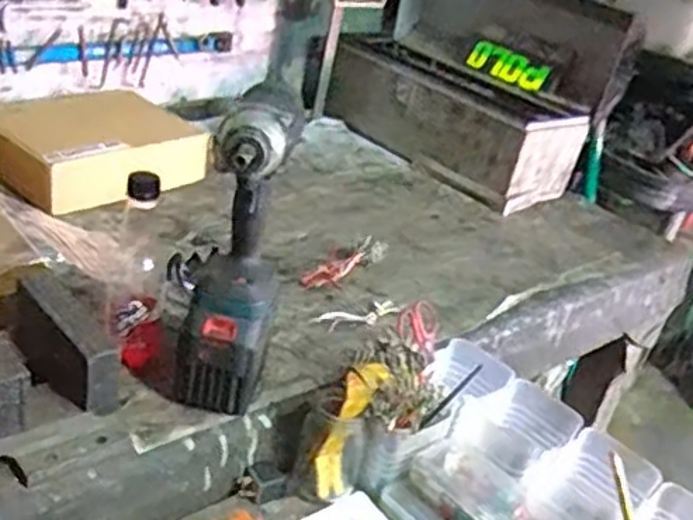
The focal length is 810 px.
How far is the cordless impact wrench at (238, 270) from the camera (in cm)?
75.9
